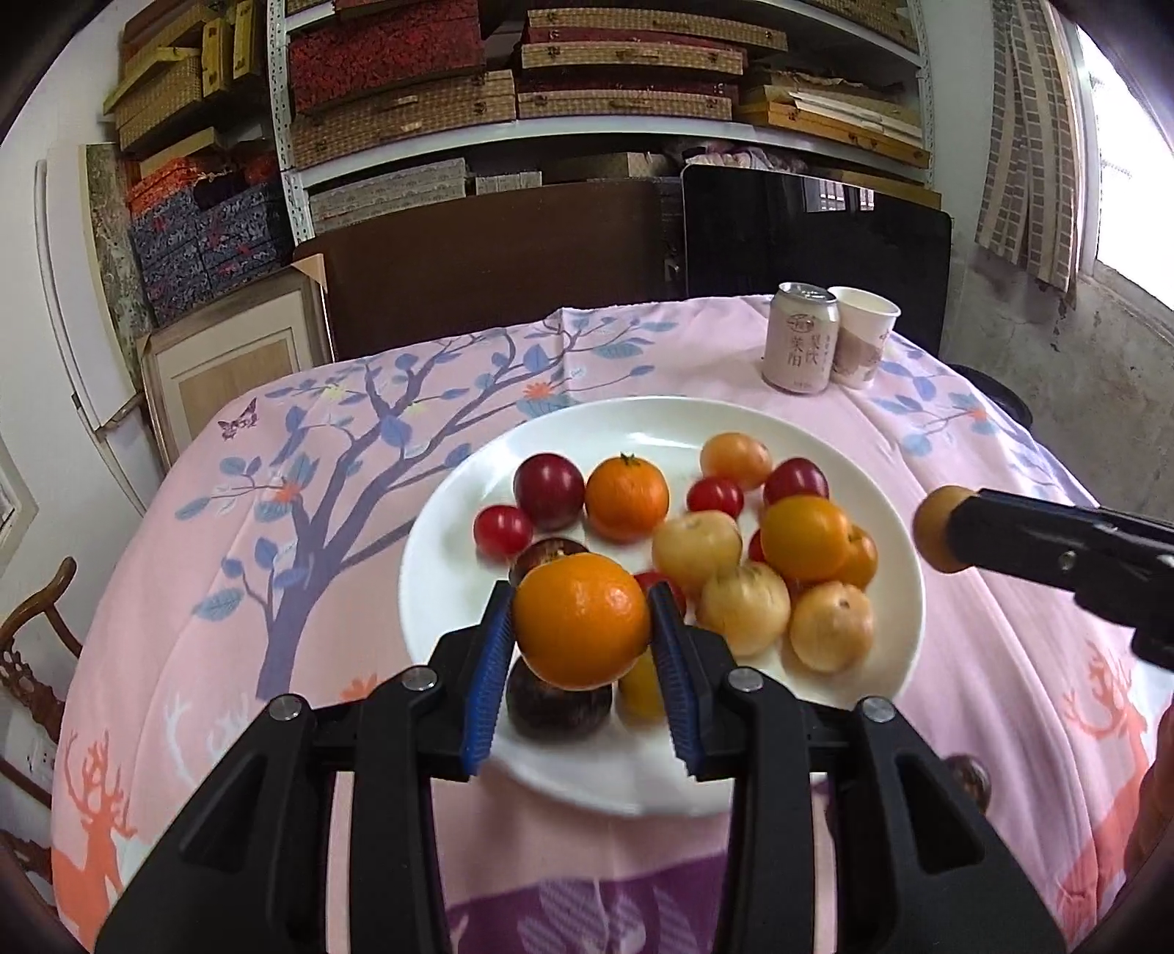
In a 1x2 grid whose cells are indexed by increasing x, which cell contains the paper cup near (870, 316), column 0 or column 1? column 1
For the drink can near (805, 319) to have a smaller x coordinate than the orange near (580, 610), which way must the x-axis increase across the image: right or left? left
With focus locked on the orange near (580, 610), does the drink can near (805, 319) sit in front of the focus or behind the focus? behind the focus
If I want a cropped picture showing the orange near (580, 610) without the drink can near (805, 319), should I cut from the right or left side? right
